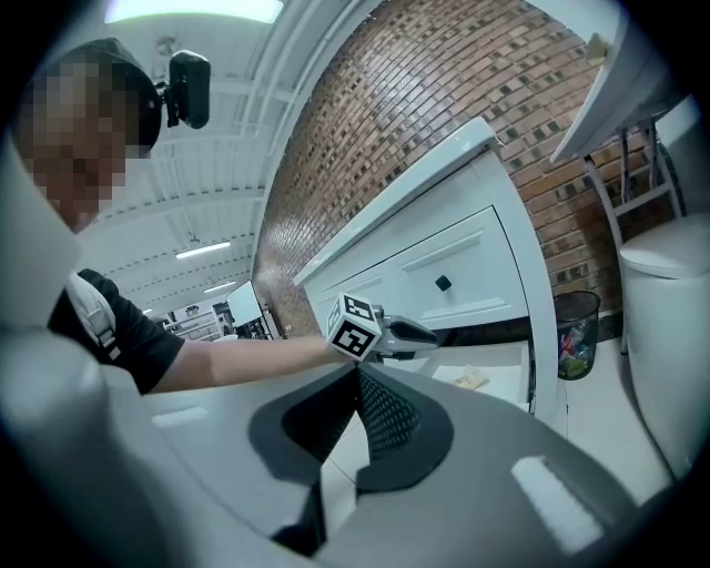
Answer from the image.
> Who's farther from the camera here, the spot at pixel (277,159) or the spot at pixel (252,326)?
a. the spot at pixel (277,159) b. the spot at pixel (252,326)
b. the spot at pixel (252,326)
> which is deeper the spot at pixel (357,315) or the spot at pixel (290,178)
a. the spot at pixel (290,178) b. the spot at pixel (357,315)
a. the spot at pixel (290,178)
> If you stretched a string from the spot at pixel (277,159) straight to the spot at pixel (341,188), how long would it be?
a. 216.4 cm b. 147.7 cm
b. 147.7 cm
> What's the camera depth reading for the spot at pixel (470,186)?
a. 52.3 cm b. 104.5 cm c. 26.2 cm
c. 26.2 cm
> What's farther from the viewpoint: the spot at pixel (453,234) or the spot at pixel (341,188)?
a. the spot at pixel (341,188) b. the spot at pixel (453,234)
a. the spot at pixel (341,188)
